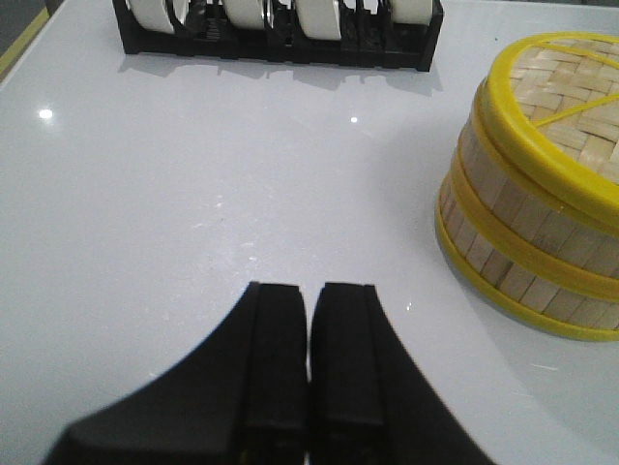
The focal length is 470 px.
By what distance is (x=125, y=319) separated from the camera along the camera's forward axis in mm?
364

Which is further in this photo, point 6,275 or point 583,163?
point 6,275

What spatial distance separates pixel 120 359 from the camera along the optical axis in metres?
0.342

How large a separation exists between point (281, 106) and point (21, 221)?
295mm

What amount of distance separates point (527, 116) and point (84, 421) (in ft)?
1.074

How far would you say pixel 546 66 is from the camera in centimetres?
35.7

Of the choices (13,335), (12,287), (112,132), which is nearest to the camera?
(13,335)

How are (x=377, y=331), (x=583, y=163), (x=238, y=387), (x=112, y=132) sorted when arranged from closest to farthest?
(x=238, y=387) → (x=377, y=331) → (x=583, y=163) → (x=112, y=132)

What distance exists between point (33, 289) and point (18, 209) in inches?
3.72

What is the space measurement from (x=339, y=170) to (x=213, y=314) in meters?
0.204

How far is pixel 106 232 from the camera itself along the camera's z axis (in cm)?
41.9

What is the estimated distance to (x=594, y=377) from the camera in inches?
14.01

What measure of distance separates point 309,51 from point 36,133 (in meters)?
0.334

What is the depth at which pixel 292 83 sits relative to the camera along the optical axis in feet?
1.962

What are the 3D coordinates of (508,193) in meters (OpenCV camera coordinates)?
(0.139, -0.012, 0.335)

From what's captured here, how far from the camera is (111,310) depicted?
368mm

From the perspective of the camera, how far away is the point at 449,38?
0.700 meters

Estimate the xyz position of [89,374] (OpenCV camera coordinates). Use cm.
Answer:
(-15.4, 11.4, 33.4)

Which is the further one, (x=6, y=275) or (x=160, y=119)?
(x=160, y=119)

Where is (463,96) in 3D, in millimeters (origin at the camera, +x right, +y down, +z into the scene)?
(193, -144, 600)

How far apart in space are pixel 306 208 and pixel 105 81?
1.022 ft

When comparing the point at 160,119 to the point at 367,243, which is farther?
the point at 160,119

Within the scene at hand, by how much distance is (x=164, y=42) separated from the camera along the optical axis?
614mm
